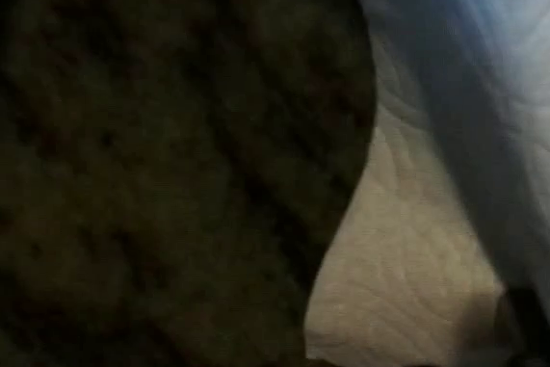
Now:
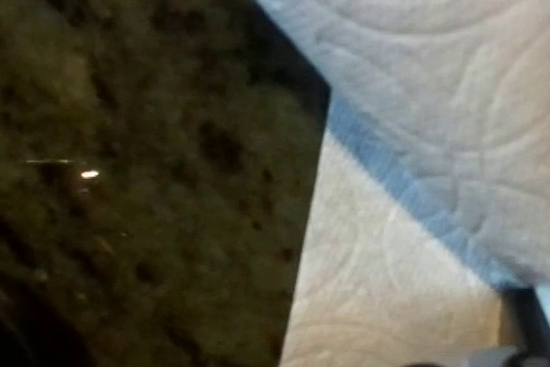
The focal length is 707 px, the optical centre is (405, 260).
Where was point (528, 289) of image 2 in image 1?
moved
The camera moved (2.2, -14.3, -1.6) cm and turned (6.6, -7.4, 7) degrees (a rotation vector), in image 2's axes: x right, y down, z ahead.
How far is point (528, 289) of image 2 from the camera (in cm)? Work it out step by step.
Same point in image 1: it moved, so can't triangulate
Depth: about 16.8 cm
